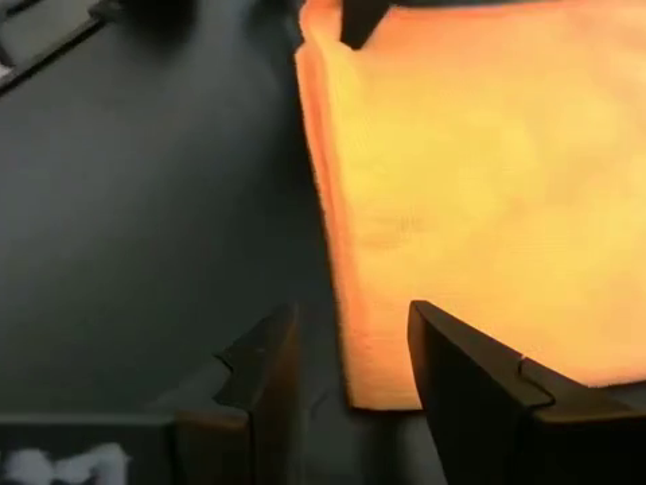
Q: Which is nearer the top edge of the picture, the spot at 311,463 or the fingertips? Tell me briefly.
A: The fingertips are nearer the top of the picture than the spot at 311,463.
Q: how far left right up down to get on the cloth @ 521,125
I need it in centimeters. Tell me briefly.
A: About 7.6 centimetres right and 3.8 centimetres up.
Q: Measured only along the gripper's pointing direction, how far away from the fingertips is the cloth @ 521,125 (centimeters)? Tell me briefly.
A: Approximately 8.9 centimetres.
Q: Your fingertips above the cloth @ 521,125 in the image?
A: No.
